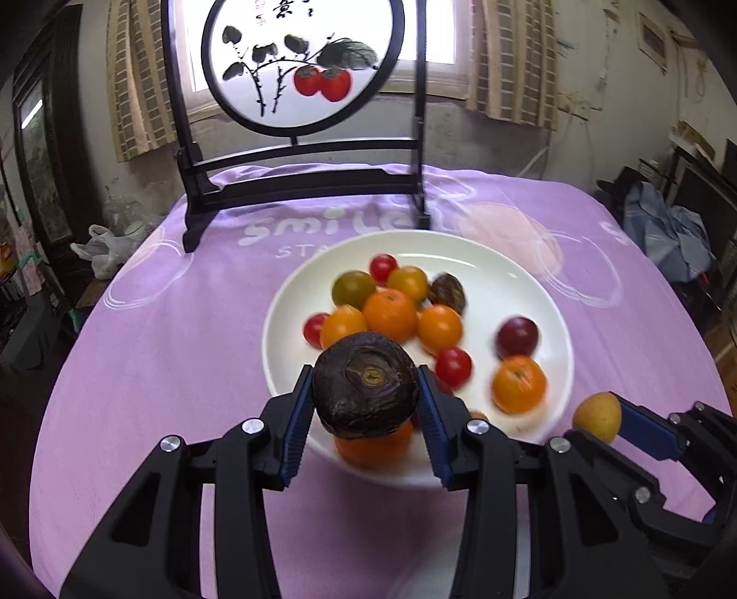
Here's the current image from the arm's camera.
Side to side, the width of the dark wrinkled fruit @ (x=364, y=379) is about 4 centimetres.
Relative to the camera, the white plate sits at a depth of 27 centimetres.
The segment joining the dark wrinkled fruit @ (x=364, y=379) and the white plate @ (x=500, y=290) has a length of 22 centimetres.
